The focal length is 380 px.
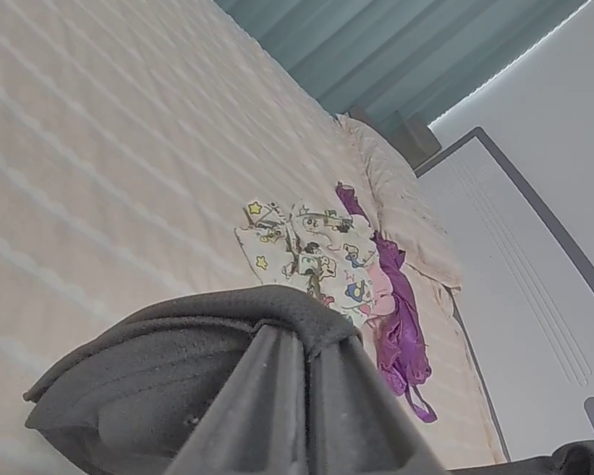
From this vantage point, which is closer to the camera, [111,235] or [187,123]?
[111,235]

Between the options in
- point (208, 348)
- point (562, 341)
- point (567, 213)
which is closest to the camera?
point (208, 348)

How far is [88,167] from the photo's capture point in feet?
1.401

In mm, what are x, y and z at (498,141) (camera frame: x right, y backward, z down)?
(865, -1447, -375)

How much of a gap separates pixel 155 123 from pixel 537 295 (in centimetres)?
110.7

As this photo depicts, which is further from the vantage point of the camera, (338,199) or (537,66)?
(537,66)

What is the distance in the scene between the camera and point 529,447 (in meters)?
0.838

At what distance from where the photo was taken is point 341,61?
1634 mm

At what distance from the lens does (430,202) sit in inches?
60.15

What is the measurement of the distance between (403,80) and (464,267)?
3.247 feet

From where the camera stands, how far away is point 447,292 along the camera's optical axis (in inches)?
49.37

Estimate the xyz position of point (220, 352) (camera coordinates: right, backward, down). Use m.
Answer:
(-0.022, -0.111, 0.034)

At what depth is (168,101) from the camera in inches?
24.70

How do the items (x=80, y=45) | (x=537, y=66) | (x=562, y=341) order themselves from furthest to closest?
(x=537, y=66) > (x=562, y=341) > (x=80, y=45)

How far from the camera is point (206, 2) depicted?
3.456 ft

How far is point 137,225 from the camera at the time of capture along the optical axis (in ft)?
1.481

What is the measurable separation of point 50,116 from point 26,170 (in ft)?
0.315

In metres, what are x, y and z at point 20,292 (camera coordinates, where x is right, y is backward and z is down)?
(-0.247, -0.302, 0.063)

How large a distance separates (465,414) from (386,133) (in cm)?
142.2

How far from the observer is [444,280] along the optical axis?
1.233 metres

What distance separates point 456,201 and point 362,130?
0.474 meters

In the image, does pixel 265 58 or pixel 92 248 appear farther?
pixel 265 58

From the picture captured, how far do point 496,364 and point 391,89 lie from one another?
1329 millimetres
